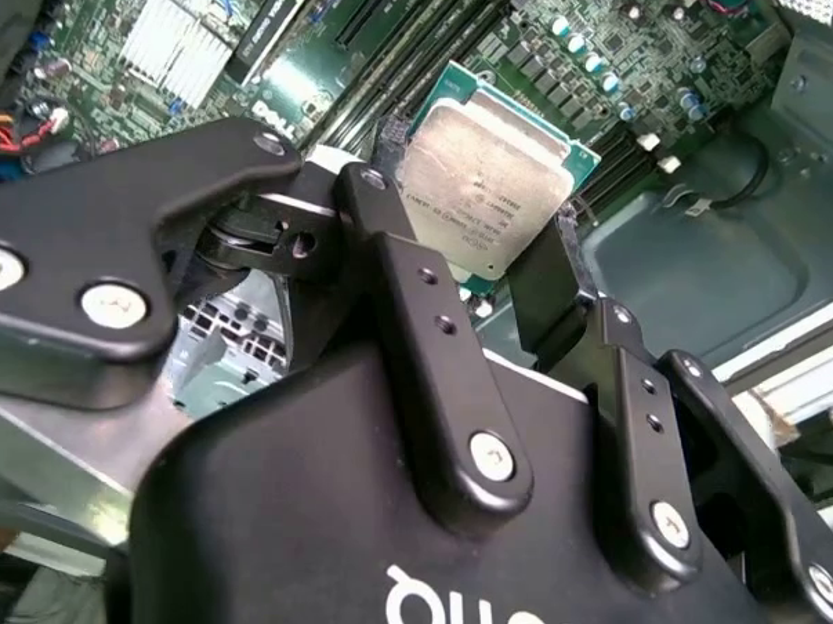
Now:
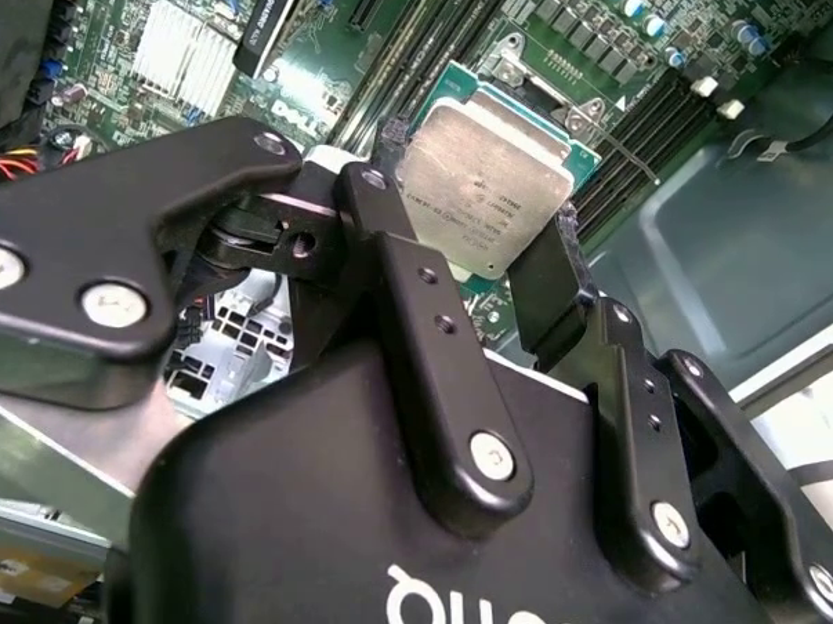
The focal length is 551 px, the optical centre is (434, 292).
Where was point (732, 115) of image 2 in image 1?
[670, 169]
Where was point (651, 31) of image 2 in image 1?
[607, 86]
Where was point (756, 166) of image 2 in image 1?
[683, 218]
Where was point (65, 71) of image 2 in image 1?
[52, 45]
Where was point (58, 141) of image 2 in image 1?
[35, 110]
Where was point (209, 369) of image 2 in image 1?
hidden
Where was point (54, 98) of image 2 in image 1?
[37, 69]
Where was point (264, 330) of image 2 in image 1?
[219, 314]
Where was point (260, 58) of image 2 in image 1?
[251, 68]
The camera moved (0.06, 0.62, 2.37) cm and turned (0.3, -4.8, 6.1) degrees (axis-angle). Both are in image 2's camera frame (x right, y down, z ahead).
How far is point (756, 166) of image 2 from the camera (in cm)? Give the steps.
In image 1: (683, 218)
Lens distortion: small
Without the rotation = (683, 218) rotated by (-0.3, 4.8, -6.1) degrees = (731, 188)
Disparity in x = 731 - 756 = -25 px
Pixels from centre = 731 - 434 = 297 px
Depth = (focal length * move right - pixels from centre * move ahead) / disparity = (551 * 0.06 - 297 * 2.37) / (-25) = (33.06 - 703.89) / (-25) = -670.83 / (-25) = 26.8 cm
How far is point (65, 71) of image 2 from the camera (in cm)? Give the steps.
In image 1: (52, 45)
Lens distortion: small
Without the rotation = (52, 45) rotated by (-0.3, 4.8, -6.1) degrees = (95, 99)
Disparity in x = 95 - 65 = 30 px
Pixels from centre = 95 - 434 = -339 px
Depth = (focal length * move right - pixels from centre * move ahead) / disparity = (551 * 0.06 - (-339) * 2.37) / 30 = (33.06 - (-803.43)) / 30 = 836.49 / 30 = 27.9 cm
